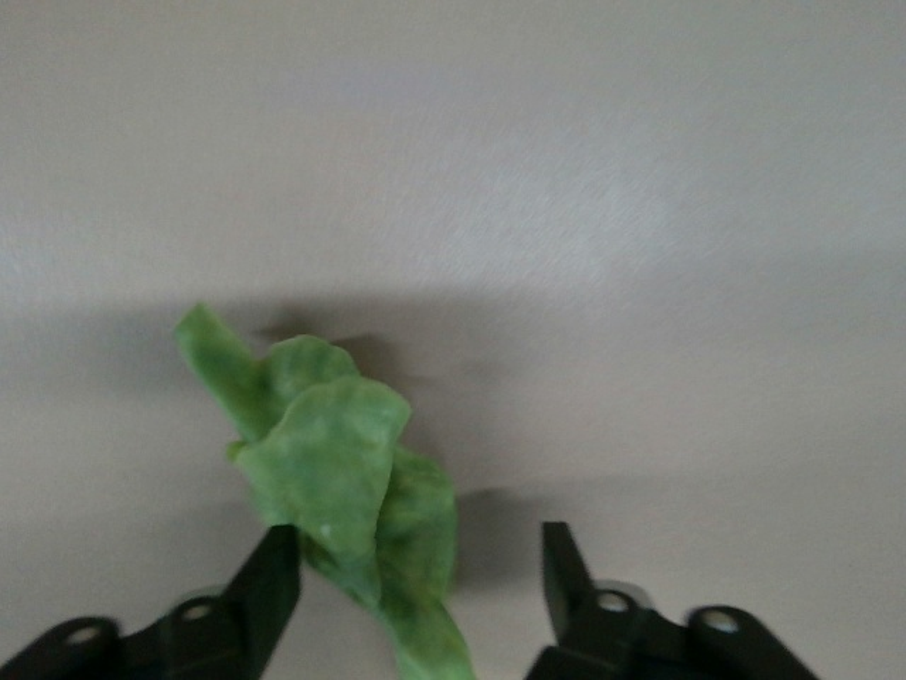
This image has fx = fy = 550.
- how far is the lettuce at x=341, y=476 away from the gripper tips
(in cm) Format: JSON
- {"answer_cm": 4.1}
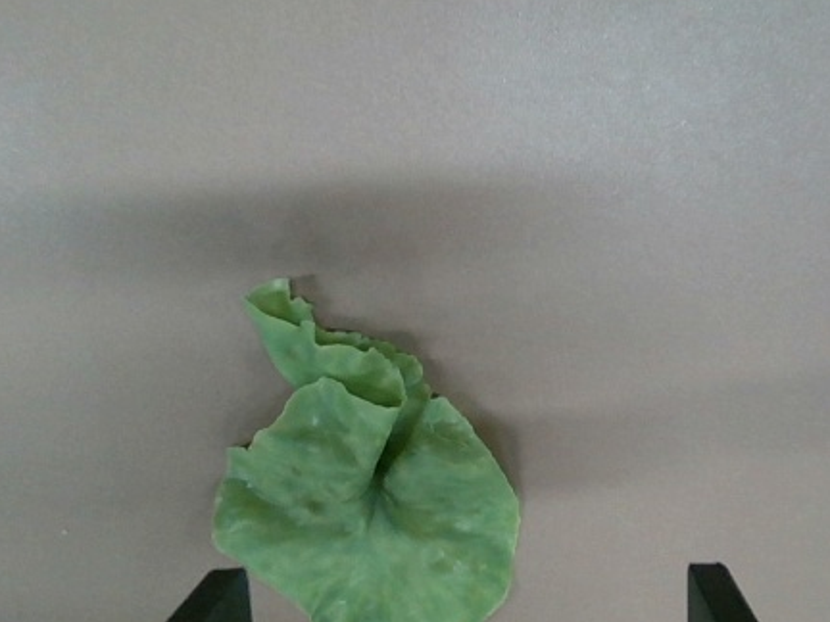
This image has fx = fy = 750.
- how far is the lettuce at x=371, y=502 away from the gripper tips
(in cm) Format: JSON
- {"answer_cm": 9.9}
